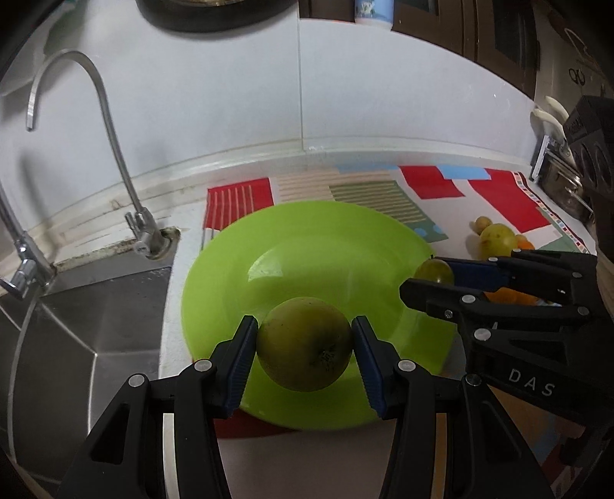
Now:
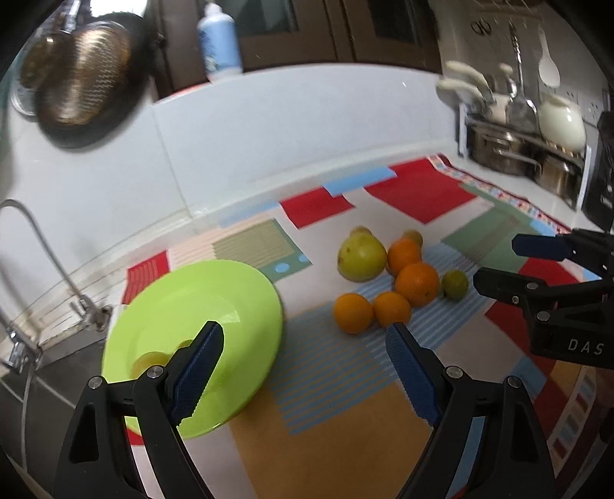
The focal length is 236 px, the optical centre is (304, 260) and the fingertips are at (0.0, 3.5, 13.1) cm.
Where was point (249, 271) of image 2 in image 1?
[399, 227]
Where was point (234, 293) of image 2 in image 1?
[384, 248]
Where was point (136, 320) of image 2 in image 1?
[235, 250]
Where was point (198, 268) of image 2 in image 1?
[326, 208]
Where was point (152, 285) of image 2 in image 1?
[255, 213]
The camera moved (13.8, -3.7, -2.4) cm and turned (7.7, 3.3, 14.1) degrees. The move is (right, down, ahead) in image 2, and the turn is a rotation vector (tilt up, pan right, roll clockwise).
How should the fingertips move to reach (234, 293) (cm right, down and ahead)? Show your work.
Match in image 1: (384, 248)
Lens distortion: small
With the camera's turn undone = (384, 248) rotated by (-7.7, -3.3, -14.1) degrees = (368, 262)
Parallax in x = 368 − 234 = 134 px
Pixels from centre = 368 − 304 = 64 px
Depth = (focal length × move right − pixels from centre × move ahead) ÷ parallax = (236 × 13.8 − 64 × (-2.4)) ÷ 134 = (3256.8 − (-153.6)) ÷ 134 = 3410.4 ÷ 134 = 25.5 cm
Right of the camera ≈ -7.8 cm
Down from the camera ≈ 3.7 cm
From the fingertips = (right, down, depth) − fingertips = (-7.8, 3.7, 25.5) − (0.0, 3.5, 13.1) = (-7.8, 0.2, 12.4) cm
Would closing now pinch that exact spot? no
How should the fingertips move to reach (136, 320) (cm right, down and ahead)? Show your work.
Match in image 1: (235, 250)
Lens distortion: too large to triangulate
Depth by eye ≈ 23.1 cm
Right of the camera ≈ -20.7 cm
Down from the camera ≈ 7.4 cm
From the fingertips = (right, down, depth) − fingertips = (-20.7, 7.4, 23.1) − (0.0, 3.5, 13.1) = (-20.7, 3.9, 10.0) cm
Would closing now pinch that exact spot? no
